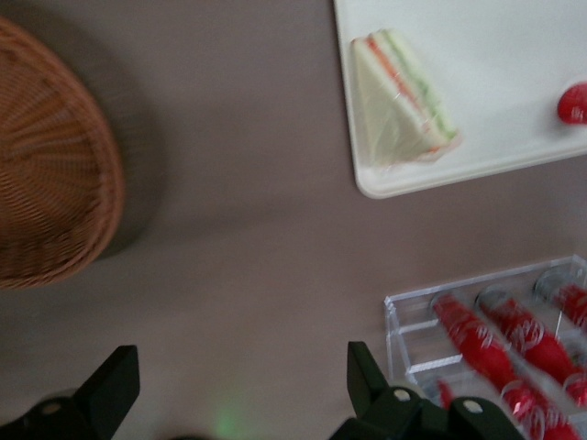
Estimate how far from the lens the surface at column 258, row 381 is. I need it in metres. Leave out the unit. 0.600
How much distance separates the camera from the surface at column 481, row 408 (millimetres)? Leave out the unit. 95
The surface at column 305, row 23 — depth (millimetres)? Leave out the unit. 371
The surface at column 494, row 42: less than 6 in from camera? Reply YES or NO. NO
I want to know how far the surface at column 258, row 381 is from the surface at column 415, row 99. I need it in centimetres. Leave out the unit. 49.5
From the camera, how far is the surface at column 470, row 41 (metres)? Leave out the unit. 0.396
